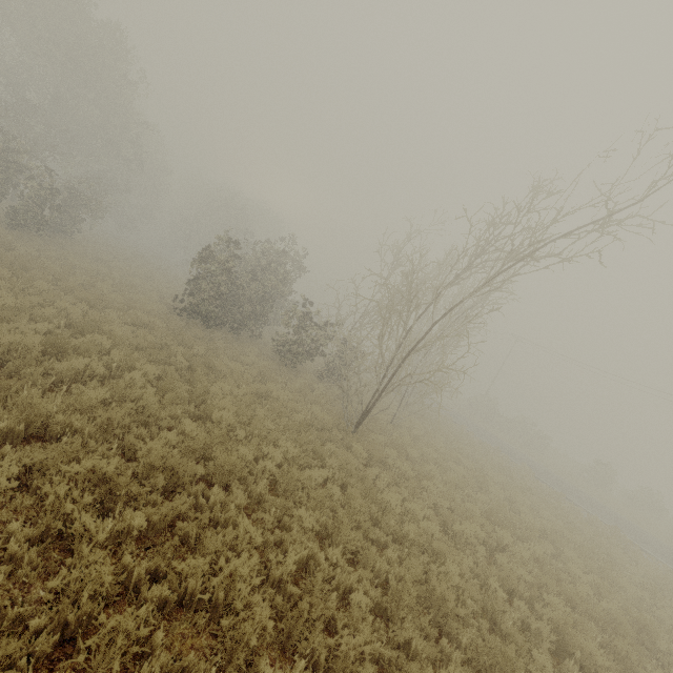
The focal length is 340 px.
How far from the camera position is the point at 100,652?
10.3ft

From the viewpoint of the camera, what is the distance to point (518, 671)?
16.2 feet

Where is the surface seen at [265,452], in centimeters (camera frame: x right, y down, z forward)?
(-168, 275, 796)

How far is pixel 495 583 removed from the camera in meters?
7.05

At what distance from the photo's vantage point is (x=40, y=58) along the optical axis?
25.5 m

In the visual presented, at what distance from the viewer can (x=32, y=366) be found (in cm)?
675

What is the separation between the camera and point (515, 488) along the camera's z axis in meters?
15.8

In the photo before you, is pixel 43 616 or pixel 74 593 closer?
pixel 43 616

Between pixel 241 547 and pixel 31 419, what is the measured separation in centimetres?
396

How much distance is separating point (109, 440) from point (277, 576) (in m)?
3.77

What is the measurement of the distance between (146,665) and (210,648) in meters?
0.92

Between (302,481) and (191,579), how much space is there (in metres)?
3.47

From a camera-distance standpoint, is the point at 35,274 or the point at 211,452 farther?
the point at 35,274

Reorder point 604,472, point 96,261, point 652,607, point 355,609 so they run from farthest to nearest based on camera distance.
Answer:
1. point 604,472
2. point 96,261
3. point 652,607
4. point 355,609

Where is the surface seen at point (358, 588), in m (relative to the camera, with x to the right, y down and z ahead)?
(0.34, 3.99, 5.33)

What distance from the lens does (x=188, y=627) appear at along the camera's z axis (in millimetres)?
3912

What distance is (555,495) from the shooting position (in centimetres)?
1897

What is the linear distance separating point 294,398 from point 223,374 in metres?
2.96

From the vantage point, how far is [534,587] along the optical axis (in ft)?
25.1

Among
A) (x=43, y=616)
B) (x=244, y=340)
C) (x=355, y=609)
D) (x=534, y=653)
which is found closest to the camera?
(x=43, y=616)

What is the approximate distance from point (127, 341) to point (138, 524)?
7.64m

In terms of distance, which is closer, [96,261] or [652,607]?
[652,607]
